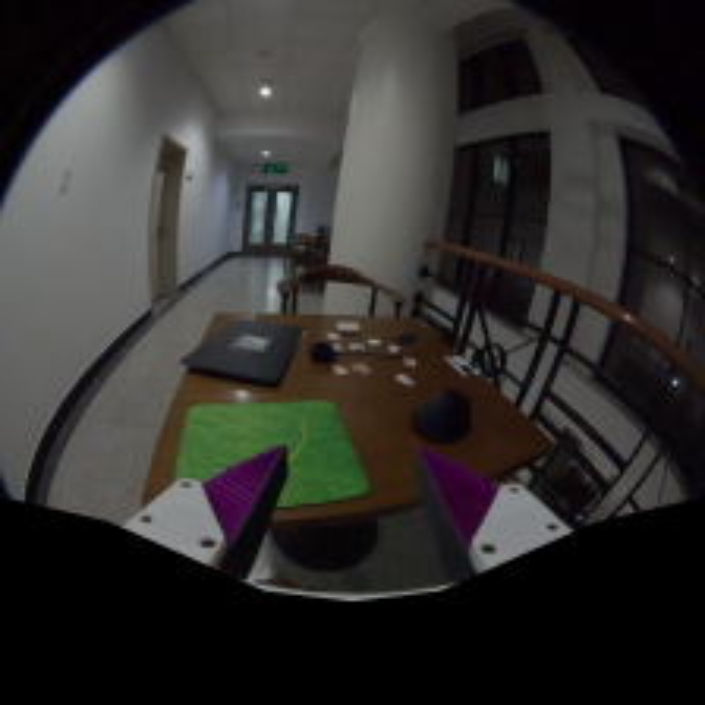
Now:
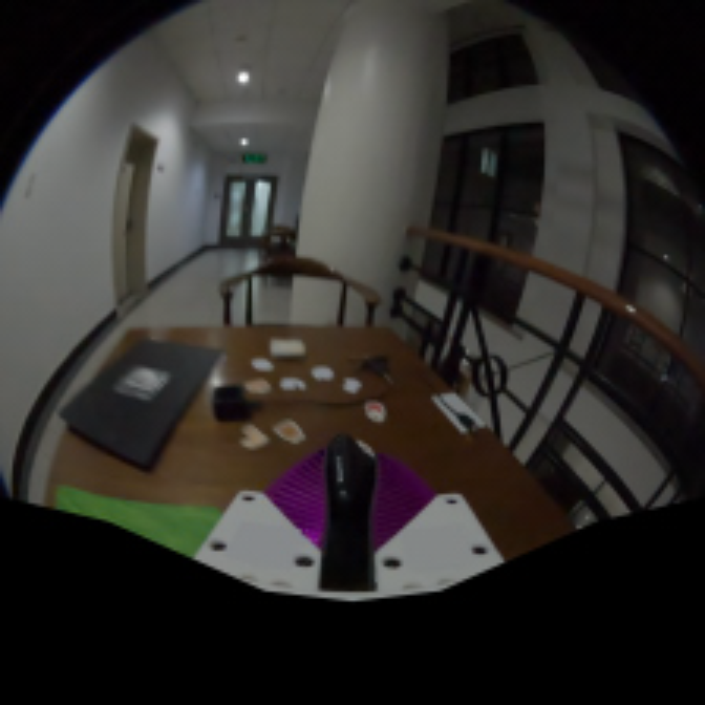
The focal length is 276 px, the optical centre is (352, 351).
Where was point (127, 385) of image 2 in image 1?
[240, 344]
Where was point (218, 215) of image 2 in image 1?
[241, 223]
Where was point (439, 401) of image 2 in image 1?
[448, 358]
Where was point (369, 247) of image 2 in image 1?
[393, 257]
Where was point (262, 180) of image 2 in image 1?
[284, 191]
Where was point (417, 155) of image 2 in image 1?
[432, 177]
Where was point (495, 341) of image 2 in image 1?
[508, 343]
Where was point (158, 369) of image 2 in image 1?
[261, 336]
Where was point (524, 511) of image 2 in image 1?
[505, 416]
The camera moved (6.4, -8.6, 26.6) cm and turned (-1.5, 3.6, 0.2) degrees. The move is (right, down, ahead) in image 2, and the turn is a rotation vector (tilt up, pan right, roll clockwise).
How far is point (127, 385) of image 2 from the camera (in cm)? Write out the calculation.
Same point in image 1: (240, 344)
Lens distortion: too large to triangulate
Depth ≈ 32.9 cm
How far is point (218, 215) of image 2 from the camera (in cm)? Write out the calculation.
Same point in image 1: (241, 223)
Lens distortion: too large to triangulate
Depth ≈ 558.2 cm
